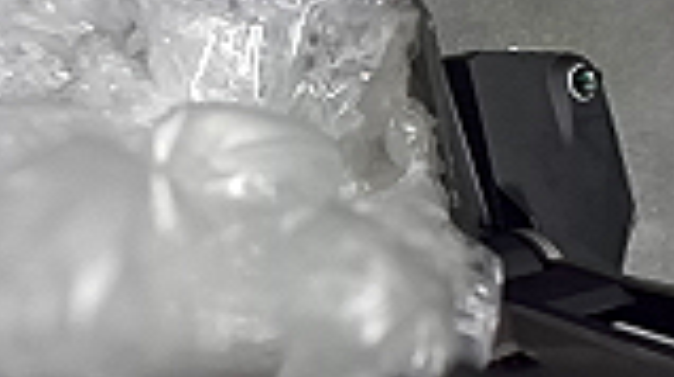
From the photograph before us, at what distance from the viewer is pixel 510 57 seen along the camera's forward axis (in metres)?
0.544

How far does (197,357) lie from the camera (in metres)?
0.137

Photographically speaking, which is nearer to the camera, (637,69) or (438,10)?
(438,10)

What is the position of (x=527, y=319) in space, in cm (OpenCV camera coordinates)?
(12.6, 8.7, 25.4)

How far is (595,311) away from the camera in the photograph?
268 millimetres

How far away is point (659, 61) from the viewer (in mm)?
1023

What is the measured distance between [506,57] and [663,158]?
0.797m

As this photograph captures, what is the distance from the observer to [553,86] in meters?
0.552

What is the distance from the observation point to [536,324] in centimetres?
24.9

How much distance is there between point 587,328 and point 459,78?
385 mm

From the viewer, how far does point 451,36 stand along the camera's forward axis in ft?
2.758

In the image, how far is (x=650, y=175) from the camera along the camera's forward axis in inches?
39.75

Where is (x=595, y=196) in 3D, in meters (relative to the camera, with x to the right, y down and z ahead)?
(0.365, 0.012, 0.544)

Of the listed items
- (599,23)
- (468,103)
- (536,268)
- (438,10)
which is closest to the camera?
(536,268)

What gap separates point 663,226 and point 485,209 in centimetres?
87.6

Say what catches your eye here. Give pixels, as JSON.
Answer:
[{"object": "trash bag", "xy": [243, 235]}]

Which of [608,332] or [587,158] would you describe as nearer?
[608,332]

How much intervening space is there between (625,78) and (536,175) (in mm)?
713
